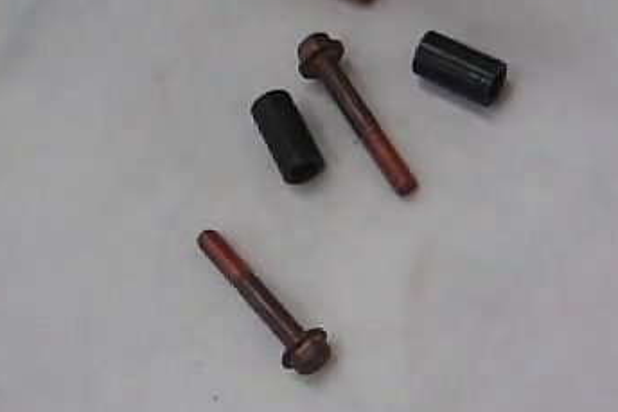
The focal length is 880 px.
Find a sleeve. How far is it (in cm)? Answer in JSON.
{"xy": [286, 134], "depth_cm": 34.6}
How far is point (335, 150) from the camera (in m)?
0.358
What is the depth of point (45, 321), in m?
0.364
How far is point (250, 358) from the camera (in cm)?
34.6
